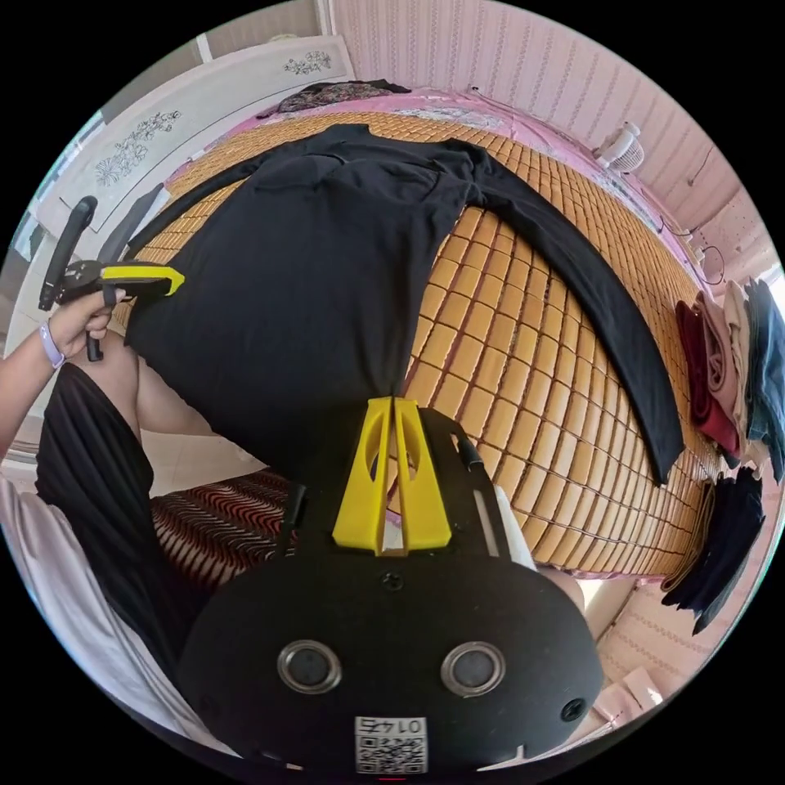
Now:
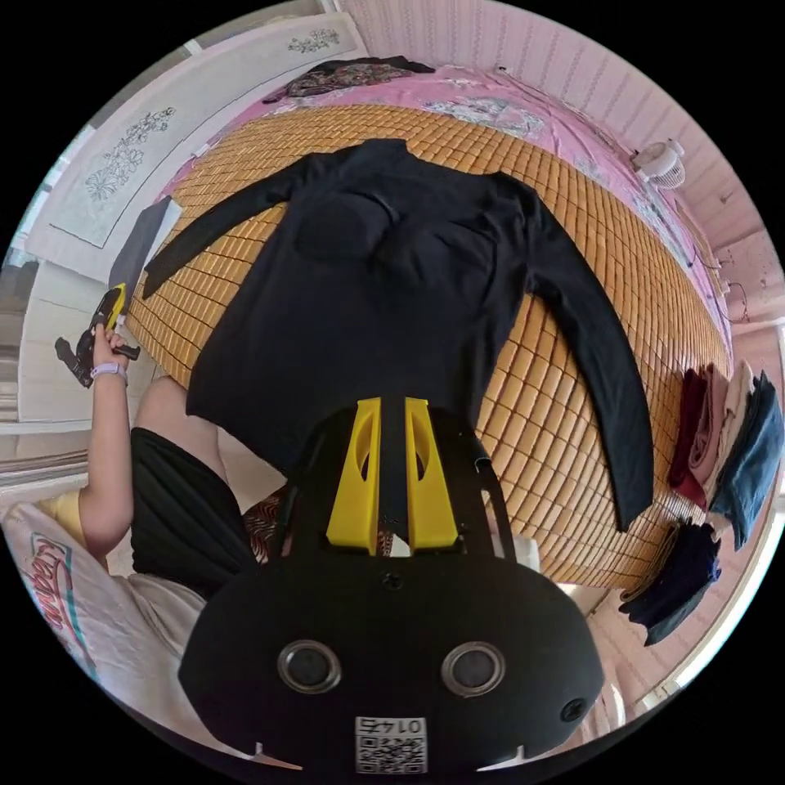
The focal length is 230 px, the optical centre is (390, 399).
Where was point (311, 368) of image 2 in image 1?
[241, 271]
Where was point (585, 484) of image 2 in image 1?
[601, 405]
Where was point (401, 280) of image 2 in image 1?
[342, 193]
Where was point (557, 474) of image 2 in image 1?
[558, 384]
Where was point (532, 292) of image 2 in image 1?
[482, 206]
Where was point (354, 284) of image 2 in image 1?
[298, 203]
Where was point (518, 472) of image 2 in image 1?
[501, 374]
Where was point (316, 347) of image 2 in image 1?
[250, 253]
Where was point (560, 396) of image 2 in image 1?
[535, 289]
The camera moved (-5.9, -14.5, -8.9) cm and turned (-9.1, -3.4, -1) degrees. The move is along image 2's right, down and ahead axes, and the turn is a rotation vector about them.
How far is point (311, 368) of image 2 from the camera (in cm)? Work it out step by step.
In image 1: (241, 271)
Lens distortion: too large to triangulate
Depth by eye: about 28.4 cm
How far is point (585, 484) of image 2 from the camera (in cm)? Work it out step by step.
In image 1: (601, 405)
Lens distortion: too large to triangulate
Depth by eye: about 25.8 cm
